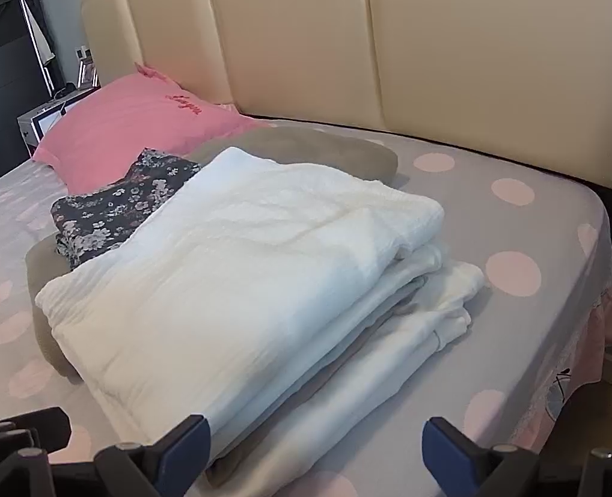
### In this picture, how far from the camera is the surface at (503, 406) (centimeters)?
Estimated at 38.0 cm.

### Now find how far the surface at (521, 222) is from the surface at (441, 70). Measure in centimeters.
Close to 32.1 cm.

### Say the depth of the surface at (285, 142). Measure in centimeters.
Roughly 80.0 cm.

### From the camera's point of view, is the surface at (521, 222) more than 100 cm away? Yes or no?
no

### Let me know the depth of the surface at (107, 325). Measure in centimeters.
It's 41.1 cm away.

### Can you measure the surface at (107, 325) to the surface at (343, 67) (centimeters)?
About 70.3 cm.

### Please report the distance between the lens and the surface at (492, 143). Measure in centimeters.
Roughly 74.8 cm.

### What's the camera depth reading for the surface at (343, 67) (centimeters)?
I'd estimate 88.1 cm.

